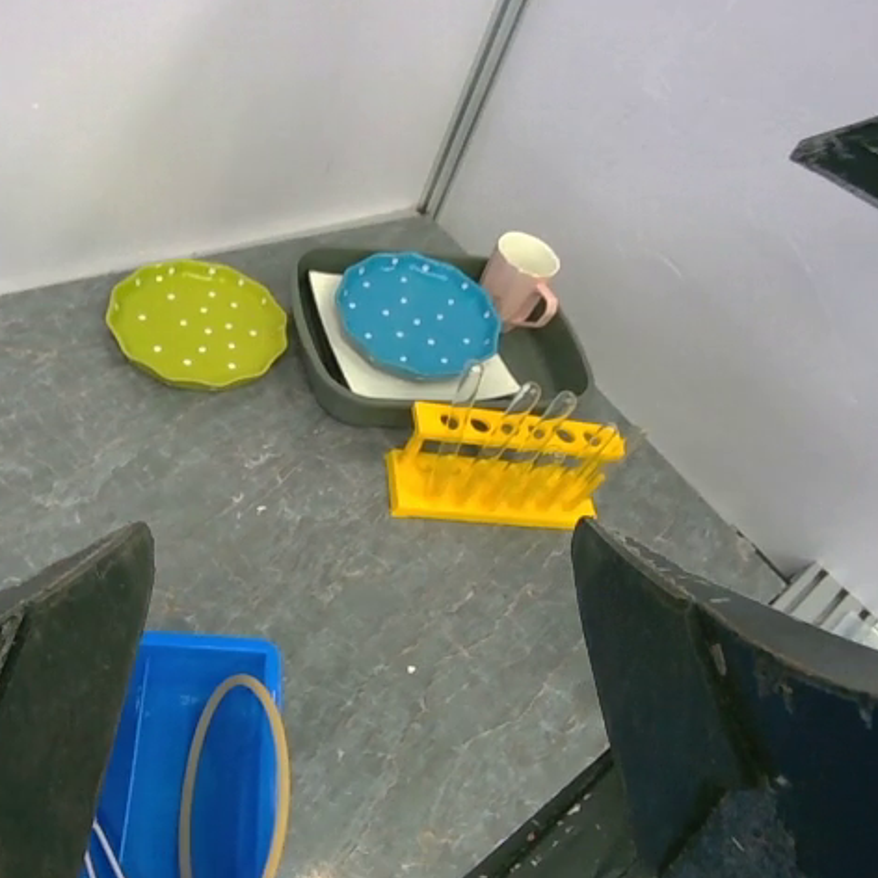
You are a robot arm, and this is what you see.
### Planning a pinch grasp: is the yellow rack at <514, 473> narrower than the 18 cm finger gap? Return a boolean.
true

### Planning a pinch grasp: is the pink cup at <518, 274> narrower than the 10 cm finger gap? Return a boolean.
true

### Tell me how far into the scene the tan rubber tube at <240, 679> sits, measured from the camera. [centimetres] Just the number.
51.7

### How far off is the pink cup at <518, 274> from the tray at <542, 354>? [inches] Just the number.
4.8

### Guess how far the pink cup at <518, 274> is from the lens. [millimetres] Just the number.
879

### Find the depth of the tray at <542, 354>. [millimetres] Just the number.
950

